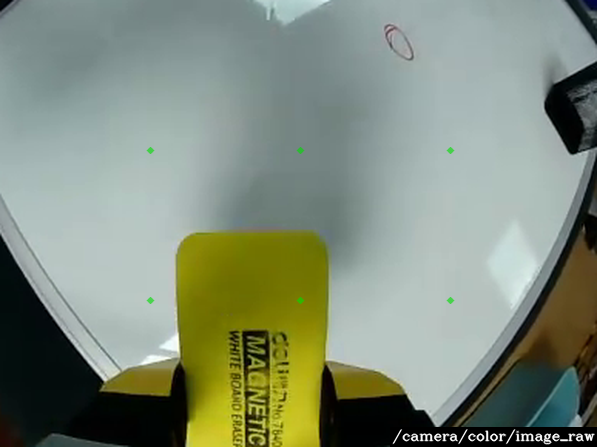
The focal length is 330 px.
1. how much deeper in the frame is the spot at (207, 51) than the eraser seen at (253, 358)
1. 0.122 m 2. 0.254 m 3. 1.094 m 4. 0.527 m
1.
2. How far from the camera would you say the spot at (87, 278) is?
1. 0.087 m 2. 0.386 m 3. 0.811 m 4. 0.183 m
4.
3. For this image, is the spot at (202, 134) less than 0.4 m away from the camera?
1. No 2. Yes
2.
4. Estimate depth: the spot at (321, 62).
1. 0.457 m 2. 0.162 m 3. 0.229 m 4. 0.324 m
3.
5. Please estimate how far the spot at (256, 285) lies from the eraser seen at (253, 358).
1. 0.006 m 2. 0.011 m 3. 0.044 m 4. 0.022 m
4.
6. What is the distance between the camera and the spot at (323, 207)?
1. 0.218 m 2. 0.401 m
1.
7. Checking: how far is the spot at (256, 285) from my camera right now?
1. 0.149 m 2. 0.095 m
2.
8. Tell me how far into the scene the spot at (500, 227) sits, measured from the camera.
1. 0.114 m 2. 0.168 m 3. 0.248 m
3.
